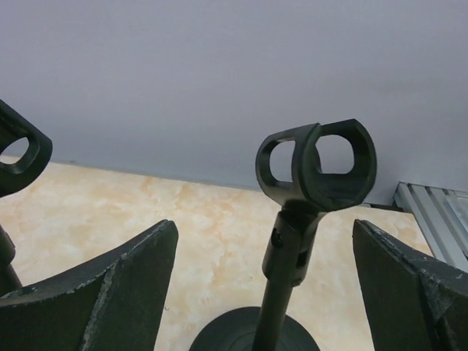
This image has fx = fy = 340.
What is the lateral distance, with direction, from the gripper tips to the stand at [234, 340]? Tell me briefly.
Approximately 2.3 centimetres left.

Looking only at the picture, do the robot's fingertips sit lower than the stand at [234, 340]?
No.

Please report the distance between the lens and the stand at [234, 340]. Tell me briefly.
About 26.8 centimetres.

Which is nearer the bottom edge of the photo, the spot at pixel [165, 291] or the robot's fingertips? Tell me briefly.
The spot at pixel [165, 291] is nearer the bottom of the photo than the robot's fingertips.

